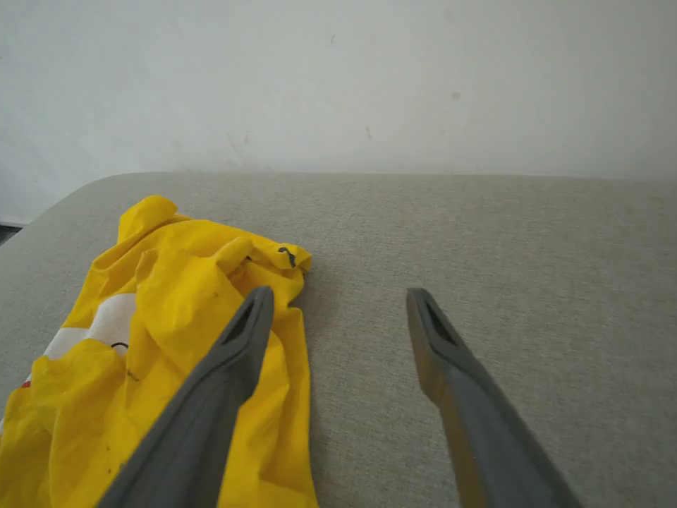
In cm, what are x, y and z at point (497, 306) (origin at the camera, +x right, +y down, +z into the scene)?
(10.7, 3.6, 23.7)

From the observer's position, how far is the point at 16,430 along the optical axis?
0.212m

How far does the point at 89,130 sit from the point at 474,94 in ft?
2.616

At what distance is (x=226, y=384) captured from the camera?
0.077 metres

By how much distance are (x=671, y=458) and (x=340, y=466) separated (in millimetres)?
161

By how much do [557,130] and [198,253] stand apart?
428mm

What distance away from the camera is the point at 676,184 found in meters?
0.314

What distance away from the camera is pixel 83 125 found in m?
0.753

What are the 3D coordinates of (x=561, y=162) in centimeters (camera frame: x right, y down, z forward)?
(28.5, -11.7, 44.2)

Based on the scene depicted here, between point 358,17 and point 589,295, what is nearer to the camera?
point 589,295

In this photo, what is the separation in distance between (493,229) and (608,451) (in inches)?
6.94

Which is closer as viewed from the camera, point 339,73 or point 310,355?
point 310,355

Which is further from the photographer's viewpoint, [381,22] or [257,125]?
[257,125]

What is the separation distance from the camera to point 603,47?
1.127 ft

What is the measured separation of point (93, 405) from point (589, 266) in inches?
13.70

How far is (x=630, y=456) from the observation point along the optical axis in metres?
0.163

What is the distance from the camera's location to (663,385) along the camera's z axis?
0.598 feet

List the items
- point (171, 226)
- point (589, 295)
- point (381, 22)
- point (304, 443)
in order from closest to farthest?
point (304, 443) < point (589, 295) < point (171, 226) < point (381, 22)

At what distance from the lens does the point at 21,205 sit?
47.42 inches

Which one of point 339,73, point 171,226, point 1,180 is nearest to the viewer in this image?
point 171,226

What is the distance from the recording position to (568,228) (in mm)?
285

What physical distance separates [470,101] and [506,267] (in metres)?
0.264

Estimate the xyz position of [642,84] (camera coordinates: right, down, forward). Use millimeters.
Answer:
(319, -178, 352)
